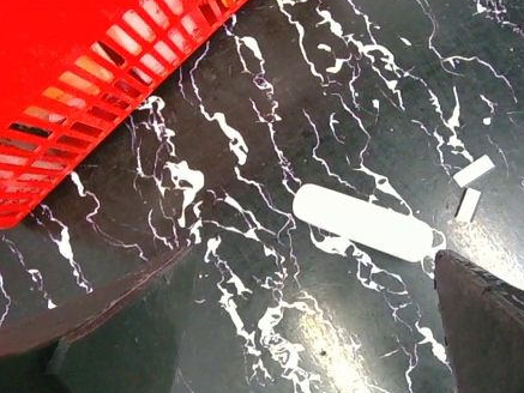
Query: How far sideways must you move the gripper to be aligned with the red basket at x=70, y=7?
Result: Left by 14.5 cm.
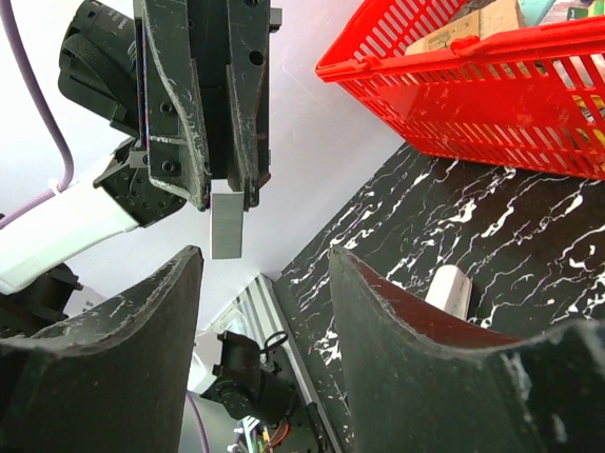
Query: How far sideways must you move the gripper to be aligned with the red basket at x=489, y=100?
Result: Right by 23.1 cm.
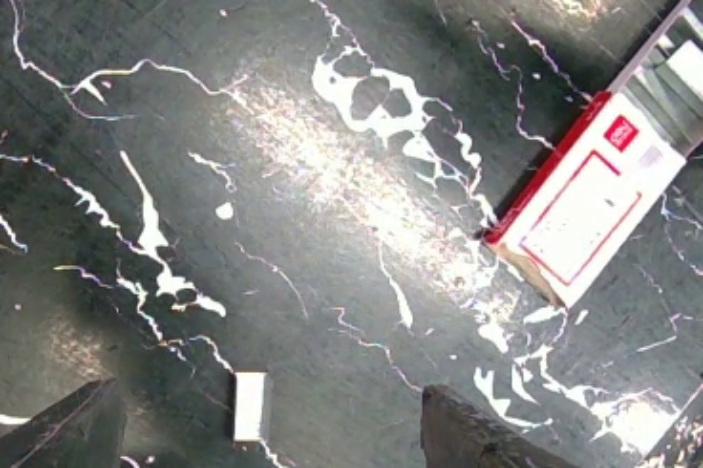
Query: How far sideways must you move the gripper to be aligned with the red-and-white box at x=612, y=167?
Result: Right by 11.9 cm.
